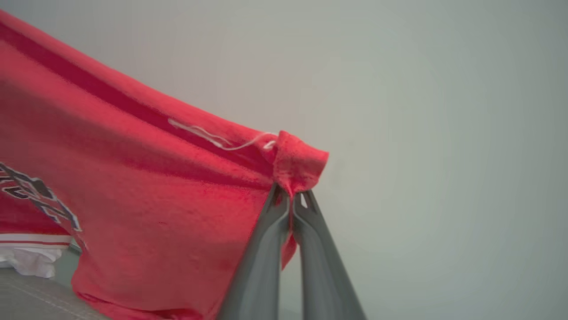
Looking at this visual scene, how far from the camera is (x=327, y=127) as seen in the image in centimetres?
21.4

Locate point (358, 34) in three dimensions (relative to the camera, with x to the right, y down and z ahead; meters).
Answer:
(0.062, -0.102, 0.175)

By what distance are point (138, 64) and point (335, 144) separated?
219 mm

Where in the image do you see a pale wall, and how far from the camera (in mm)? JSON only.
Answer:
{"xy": [443, 111], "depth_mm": 187}

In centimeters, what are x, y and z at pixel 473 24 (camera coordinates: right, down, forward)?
(16.0, -11.3, 17.3)

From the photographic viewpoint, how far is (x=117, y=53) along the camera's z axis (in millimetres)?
222

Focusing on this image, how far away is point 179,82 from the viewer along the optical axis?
0.22 meters

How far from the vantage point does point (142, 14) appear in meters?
0.20

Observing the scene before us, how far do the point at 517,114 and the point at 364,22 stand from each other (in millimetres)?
155

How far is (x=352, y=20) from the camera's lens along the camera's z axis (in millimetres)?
172

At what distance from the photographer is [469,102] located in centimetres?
18.0

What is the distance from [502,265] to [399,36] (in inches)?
11.51

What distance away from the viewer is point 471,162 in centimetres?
20.1

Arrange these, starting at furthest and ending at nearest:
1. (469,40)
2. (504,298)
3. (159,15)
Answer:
1. (504,298)
2. (159,15)
3. (469,40)

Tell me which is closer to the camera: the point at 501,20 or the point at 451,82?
the point at 451,82

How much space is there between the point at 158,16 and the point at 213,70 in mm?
69

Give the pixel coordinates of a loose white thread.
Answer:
(219, 145)

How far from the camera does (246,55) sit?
7.84 inches

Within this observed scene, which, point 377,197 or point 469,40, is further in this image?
point 377,197
